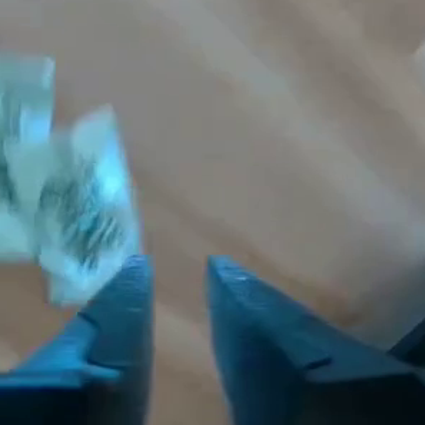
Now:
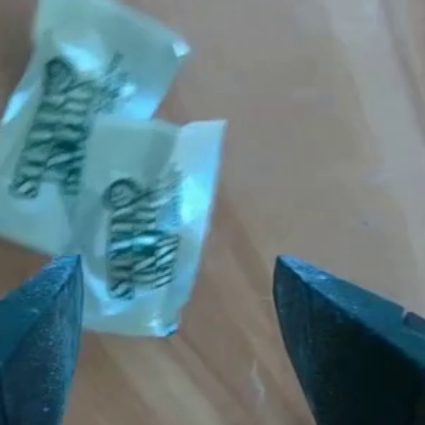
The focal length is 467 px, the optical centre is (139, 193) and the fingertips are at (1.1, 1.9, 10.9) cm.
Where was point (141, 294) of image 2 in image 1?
[103, 260]
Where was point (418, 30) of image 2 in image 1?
out of view
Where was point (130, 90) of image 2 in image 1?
[27, 113]
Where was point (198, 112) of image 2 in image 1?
[83, 107]
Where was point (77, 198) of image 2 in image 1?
[22, 211]
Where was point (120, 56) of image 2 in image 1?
[10, 90]
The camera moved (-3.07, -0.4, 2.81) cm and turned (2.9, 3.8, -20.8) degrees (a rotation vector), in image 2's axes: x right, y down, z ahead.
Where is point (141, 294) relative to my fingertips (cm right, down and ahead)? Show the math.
Match in image 1: (103, 260)
Lens distortion: small
With the camera's turn undone = (103, 260) rotated by (-2.9, -3.8, 20.8) degrees = (46, 261)
Parallax in x = 46 − 141 = -95 px
Pixels from centre = 46 − 139 = -93 px
Depth = (focal length × move right − pixels from centre × move ahead) / parallax = (467 × (-3.07) − (-93) × 2.81) / (-95) = (-1433.69 − (-261.33)) / (-95) = -1172.36 / (-95) = 12.3 cm
Right of the camera = (x − centre x) × depth / focal length = (141 − 139) × 12.3 / 467 = 0.1 cm
Down from the camera = (y − centre y) × depth / focal length = (294 − 193) × 12.3 / 467 = 2.7 cm
From the fingertips = (right, down, depth) − fingertips = (0.1, 2.7, 12.3) − (1.1, 1.9, 10.9) = (-1.0, 0.8, 1.4) cm
Between the fingers? maybe
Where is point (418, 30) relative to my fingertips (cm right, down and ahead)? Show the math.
Match in image 1: out of view, so can't triangulate
Depth by eye ≈ 10.6 cm
Right of the camera = (x − centre x) × depth / focal length = (418 − 139) × 10.6 / 467 = 6.3 cm
Down from the camera = (y − centre y) × depth / focal length = (30 − 193) × 10.6 / 467 = -3.7 cm
From the fingertips = (right, down, depth) − fingertips = (6.3, -3.7, 10.6) − (1.1, 1.9, 10.9) = (5.2, -5.6, -0.3) cm
Between the fingers? no
